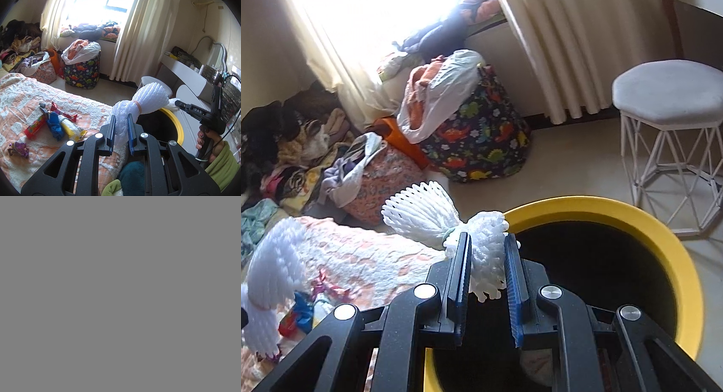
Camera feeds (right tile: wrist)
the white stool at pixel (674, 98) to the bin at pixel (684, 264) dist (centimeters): 46
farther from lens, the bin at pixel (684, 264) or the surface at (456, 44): surface at (456, 44)
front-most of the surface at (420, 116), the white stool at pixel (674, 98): white stool at pixel (674, 98)
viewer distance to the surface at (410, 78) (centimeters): 113
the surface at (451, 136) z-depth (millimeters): 1119
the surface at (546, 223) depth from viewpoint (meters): 0.29
